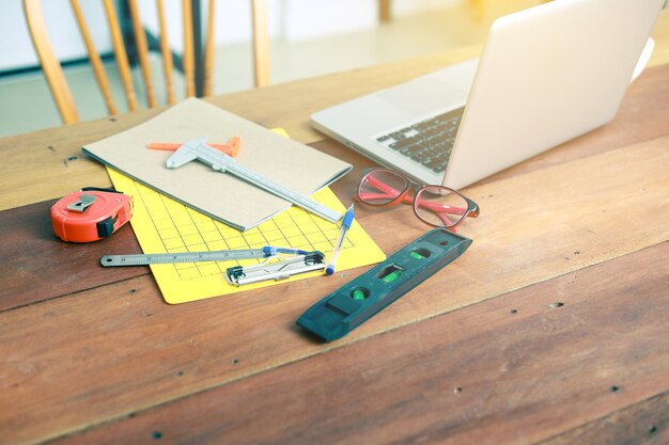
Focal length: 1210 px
The eyeglasses — how long is it, in cm?

12.6 cm

How long would the orange tape measure be if I held it up to a ruler, in cm?

7.9 cm

